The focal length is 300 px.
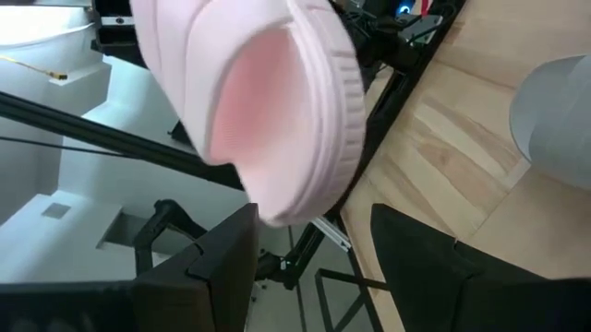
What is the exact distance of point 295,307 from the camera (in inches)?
113.86

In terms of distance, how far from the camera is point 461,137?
0.435m

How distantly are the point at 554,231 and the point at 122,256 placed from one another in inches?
187.55

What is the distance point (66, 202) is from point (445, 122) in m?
5.246

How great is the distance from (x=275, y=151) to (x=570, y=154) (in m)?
0.206

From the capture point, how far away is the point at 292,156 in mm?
120

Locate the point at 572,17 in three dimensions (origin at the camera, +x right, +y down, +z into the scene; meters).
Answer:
(0.317, -0.166, 0.337)

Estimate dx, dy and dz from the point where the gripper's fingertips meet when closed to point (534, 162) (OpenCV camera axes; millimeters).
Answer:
(181, -20, 127)

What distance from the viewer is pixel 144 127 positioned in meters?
4.689

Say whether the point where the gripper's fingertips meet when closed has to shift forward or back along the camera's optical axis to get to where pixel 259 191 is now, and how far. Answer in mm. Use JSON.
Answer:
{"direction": "forward", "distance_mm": 40}

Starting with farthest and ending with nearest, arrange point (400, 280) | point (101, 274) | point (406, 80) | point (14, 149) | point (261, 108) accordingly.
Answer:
point (101, 274), point (14, 149), point (406, 80), point (261, 108), point (400, 280)

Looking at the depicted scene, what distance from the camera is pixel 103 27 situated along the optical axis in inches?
9.57

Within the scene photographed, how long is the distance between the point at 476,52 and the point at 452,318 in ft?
1.683

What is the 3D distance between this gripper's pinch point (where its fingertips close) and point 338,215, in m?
0.623

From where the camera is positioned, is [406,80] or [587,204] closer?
[587,204]

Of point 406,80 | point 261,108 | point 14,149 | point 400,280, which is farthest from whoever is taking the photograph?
point 14,149

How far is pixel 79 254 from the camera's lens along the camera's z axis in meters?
3.819

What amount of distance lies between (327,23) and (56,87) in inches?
176.00

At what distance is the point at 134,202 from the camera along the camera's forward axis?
4.657m

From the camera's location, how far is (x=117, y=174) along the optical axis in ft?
14.541

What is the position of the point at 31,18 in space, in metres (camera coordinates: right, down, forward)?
(-2.554, -1.422, 2.904)

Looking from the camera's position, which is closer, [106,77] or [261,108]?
[261,108]

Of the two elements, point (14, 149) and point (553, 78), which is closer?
point (553, 78)

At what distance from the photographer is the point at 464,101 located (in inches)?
17.79

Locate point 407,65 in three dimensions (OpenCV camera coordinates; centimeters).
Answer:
(22.0, -18.9, 57.5)

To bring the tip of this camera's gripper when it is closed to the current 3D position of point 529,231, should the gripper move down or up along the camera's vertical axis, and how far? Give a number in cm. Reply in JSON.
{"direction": "down", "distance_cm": 4.1}

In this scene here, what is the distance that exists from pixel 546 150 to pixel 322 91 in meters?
0.219
